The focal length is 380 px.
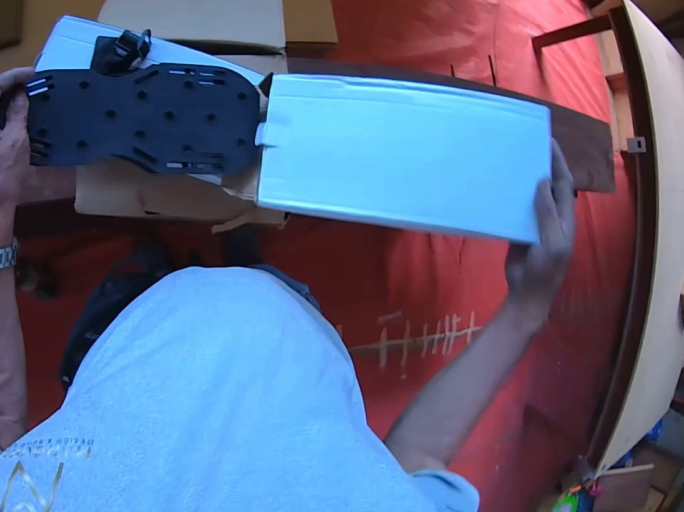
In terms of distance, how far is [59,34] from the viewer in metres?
0.322

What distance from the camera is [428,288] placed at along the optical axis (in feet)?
5.728

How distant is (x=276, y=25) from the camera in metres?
0.473

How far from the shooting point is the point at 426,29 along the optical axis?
5.263ft

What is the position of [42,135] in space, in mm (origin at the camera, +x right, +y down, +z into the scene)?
(-293, -128, 286)

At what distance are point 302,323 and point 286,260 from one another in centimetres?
108.1

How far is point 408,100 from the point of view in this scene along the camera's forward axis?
37.9cm

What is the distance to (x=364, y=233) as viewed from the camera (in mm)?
1553

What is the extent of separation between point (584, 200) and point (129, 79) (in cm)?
258.3

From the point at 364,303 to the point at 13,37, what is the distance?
1.747 m

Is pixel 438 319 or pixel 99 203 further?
pixel 438 319

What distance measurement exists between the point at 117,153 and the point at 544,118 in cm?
47.0

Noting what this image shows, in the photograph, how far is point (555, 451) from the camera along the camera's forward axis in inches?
98.10

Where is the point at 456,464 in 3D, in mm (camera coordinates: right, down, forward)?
(798, 1257, 2069)

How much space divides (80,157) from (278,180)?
21.6cm

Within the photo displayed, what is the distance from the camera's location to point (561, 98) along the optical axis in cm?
191.9

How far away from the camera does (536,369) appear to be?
81.80 inches

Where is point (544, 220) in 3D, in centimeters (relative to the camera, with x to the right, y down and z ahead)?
(21.3, -3.5, 35.5)

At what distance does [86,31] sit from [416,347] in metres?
1.748
